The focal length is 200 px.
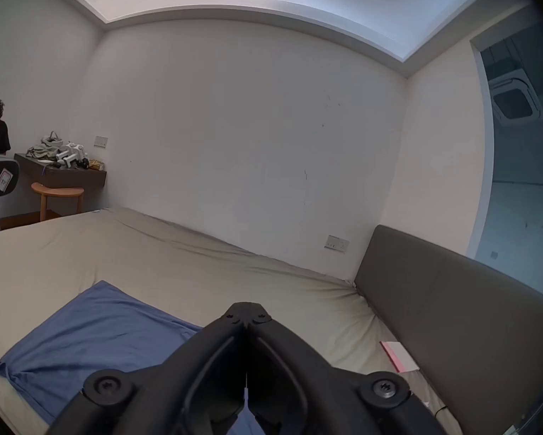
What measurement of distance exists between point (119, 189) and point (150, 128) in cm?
58.7

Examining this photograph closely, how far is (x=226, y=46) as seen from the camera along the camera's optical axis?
122.7 cm

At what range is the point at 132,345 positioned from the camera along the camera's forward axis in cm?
37.1

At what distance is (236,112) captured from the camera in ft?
4.331

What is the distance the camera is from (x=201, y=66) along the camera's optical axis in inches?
49.08

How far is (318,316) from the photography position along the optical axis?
86.6 cm

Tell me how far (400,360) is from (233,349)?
0.984m

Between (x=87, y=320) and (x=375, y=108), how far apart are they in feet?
6.697

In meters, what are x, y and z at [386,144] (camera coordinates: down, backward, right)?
(-0.573, -1.372, 0.923)

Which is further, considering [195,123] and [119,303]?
[195,123]

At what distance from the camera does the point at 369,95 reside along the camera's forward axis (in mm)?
1318

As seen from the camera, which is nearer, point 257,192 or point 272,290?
point 272,290

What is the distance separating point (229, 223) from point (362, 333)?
3.627ft

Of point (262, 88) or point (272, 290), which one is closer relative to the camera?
point (272, 290)

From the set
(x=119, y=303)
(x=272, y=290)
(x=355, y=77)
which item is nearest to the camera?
(x=119, y=303)

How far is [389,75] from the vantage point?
1288 mm

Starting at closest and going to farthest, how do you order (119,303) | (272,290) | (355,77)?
(119,303), (272,290), (355,77)

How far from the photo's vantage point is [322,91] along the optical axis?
51.66 inches

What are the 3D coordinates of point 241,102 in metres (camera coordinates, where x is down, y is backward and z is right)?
(-0.843, -1.310, -0.203)

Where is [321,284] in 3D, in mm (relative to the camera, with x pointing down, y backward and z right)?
(445, -1287, 343)

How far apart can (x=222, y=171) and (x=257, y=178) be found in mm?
253

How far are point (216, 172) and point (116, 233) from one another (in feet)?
2.599

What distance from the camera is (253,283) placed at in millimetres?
999
